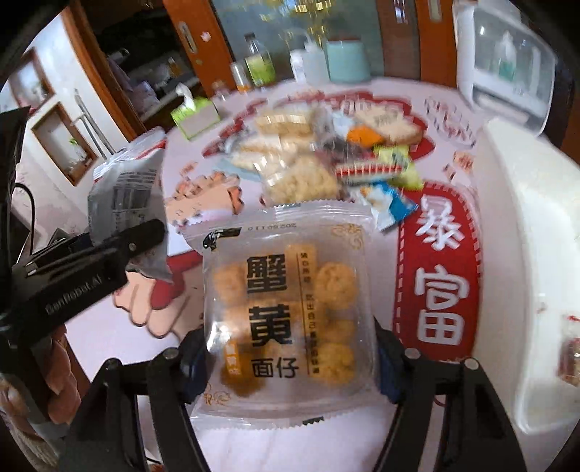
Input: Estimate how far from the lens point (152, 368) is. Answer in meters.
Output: 0.060 m
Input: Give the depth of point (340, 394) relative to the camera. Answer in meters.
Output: 0.074 m
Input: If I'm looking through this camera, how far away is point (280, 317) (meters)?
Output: 0.082 m
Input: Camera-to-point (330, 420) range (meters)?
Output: 0.131 m
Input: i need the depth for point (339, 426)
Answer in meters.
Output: 0.126 m
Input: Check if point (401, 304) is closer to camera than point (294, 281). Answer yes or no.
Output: no
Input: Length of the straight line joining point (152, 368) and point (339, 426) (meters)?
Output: 0.142 m
